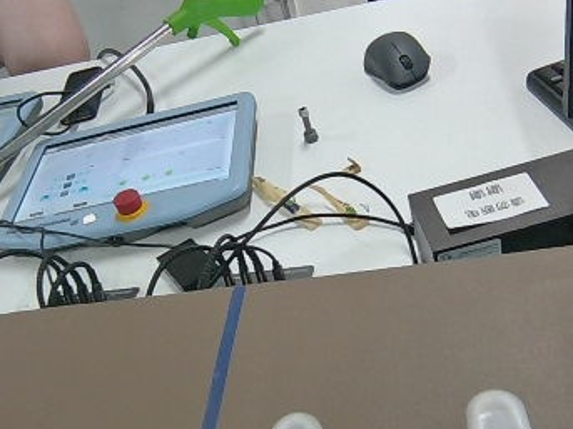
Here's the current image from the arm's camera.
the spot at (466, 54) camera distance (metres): 0.959
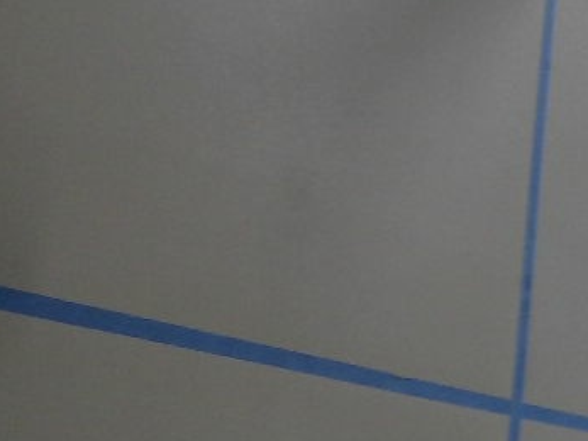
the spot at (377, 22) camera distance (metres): 0.476
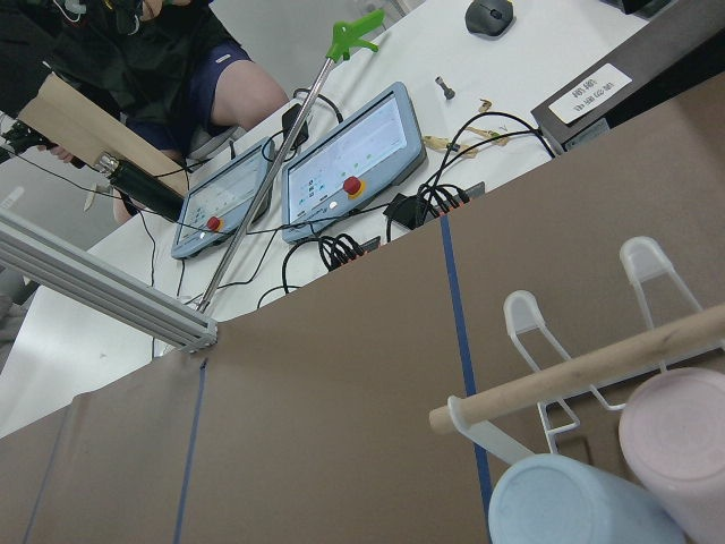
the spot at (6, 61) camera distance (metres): 1.068
